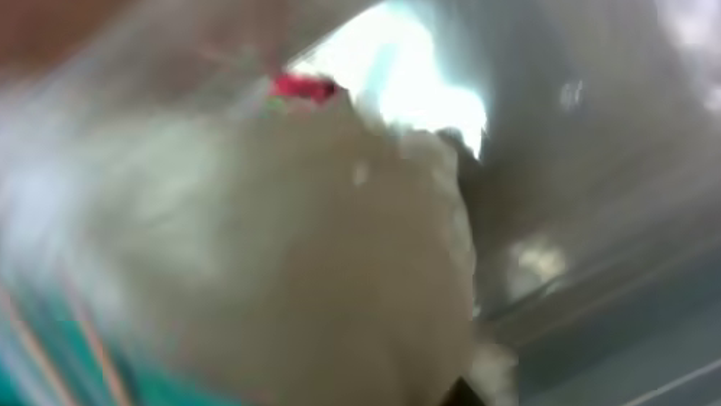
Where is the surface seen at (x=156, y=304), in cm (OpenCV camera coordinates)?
(-11.2, 5.6, 26.0)

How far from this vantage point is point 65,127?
249mm

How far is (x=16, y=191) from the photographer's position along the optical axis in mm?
255

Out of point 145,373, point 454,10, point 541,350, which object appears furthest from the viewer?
point 145,373

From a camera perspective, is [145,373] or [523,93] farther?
[145,373]

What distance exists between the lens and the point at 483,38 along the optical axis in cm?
21.5

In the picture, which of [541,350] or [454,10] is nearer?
[454,10]

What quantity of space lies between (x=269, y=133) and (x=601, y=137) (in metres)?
0.156

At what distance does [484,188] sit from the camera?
0.742 feet

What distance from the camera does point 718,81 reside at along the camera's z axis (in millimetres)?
204

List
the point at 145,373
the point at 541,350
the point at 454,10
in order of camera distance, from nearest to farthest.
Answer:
1. the point at 454,10
2. the point at 541,350
3. the point at 145,373

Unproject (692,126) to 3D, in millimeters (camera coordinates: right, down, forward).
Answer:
(152, -35, 208)

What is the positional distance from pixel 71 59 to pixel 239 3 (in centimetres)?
9.6

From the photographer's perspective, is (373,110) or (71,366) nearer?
(373,110)

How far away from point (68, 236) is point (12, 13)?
11.8cm

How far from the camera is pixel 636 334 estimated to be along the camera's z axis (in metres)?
0.229

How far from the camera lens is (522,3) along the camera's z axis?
0.690ft

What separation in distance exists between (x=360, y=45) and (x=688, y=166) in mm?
163

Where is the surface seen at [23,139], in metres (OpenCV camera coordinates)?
(-0.179, -0.034, 0.253)

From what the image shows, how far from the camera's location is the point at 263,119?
229mm

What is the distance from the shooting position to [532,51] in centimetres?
21.3

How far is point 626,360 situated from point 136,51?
295 mm

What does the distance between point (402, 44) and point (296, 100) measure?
57 millimetres
